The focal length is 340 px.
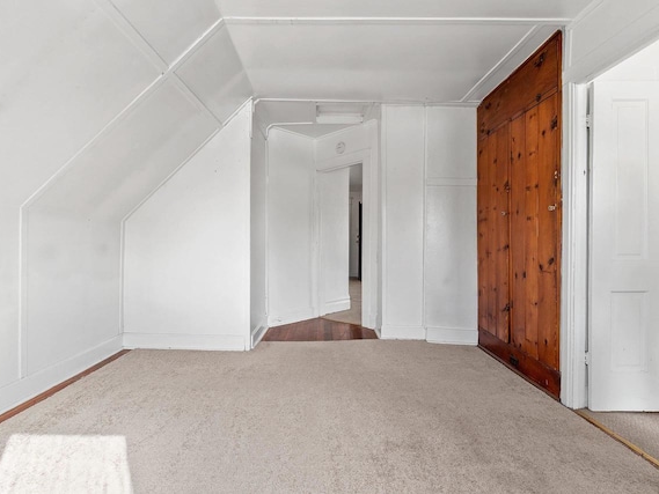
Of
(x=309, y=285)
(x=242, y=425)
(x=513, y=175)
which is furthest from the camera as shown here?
(x=309, y=285)

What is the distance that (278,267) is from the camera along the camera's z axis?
3.82m

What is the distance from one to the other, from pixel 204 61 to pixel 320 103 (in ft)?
4.50

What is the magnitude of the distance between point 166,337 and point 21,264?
129cm

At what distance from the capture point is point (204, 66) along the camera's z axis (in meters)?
2.18

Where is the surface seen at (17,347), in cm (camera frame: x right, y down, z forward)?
(-176, 57, 191)

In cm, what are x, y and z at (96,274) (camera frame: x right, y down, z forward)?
(-180, 21, 262)

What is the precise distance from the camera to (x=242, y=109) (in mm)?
2959

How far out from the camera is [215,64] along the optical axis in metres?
2.24

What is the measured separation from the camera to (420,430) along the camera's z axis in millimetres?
1647

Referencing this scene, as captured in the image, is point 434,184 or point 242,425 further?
point 434,184

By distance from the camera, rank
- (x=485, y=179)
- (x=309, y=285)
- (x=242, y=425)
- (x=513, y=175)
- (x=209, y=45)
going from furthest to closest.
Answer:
(x=309, y=285)
(x=485, y=179)
(x=513, y=175)
(x=209, y=45)
(x=242, y=425)

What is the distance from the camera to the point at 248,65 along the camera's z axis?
245 cm

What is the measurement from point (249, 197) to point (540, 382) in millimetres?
2524

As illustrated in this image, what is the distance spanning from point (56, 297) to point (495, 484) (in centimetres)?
262

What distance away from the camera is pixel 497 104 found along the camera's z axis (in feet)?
9.24

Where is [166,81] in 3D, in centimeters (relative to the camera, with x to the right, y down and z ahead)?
(-97, -98, 202)

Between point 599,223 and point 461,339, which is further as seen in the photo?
point 461,339

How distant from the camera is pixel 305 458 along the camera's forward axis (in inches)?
56.0

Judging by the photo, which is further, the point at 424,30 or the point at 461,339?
the point at 461,339

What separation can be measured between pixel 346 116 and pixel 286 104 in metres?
0.75

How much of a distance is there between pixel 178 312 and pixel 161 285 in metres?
0.29

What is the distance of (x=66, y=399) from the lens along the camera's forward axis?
196 centimetres
